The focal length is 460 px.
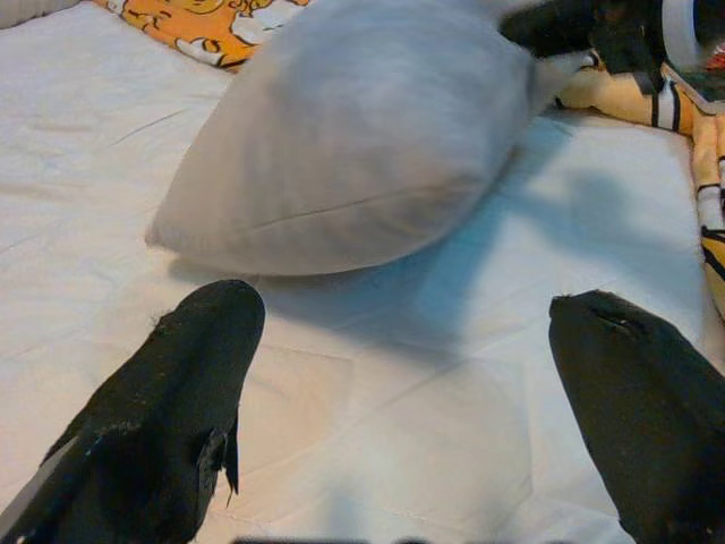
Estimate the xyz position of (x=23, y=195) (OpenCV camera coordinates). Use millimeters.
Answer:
(-349, -81, 469)

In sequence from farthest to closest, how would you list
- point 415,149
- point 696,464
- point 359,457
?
point 359,457, point 415,149, point 696,464

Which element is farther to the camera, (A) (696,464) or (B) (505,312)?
(B) (505,312)

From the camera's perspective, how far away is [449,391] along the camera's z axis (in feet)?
0.98

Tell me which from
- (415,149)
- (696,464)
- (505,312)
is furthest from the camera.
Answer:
(505,312)

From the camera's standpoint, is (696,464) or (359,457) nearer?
(696,464)

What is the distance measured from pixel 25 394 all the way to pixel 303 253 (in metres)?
0.22

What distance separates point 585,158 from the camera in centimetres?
45.8

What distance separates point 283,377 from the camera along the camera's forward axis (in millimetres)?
309

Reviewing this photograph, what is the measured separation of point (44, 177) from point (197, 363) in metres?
0.54

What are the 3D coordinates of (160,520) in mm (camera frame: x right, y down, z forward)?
(-28, 34, 63)

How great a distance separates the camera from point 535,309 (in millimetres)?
341

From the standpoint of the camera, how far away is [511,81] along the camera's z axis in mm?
279

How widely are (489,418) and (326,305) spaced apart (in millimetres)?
141

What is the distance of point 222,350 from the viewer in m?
0.08

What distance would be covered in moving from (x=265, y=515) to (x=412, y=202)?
18.6 centimetres

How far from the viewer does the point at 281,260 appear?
0.930 ft

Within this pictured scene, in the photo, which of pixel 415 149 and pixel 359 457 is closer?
pixel 415 149

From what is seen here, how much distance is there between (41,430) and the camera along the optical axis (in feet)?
0.95

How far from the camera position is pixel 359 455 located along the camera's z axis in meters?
0.27

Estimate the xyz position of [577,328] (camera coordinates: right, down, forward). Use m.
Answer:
(0.041, 0.010, 0.089)

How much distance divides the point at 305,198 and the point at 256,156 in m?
0.04

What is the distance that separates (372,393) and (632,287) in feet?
0.72
